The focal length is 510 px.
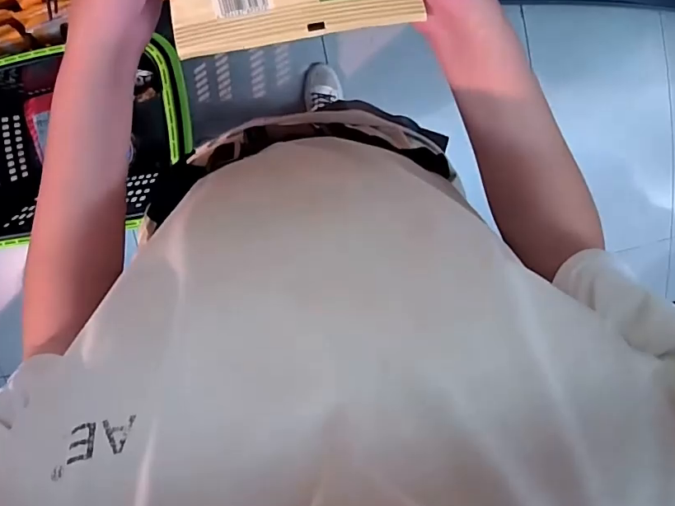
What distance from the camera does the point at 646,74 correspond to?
1370mm

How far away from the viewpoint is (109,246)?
1.039 ft

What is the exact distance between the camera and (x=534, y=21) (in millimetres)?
1282

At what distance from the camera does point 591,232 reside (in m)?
0.351

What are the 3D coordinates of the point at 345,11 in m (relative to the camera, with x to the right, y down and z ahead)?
(0.008, -0.142, 0.275)

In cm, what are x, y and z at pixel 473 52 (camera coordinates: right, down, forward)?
(8.6, -12.2, 28.7)

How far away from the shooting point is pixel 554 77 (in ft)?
4.675

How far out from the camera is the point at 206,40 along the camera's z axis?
277 millimetres

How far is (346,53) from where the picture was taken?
1.252 meters

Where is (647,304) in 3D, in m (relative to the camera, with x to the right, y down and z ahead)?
(0.166, 0.025, 0.232)

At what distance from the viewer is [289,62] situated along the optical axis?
1236mm

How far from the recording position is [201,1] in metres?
0.265
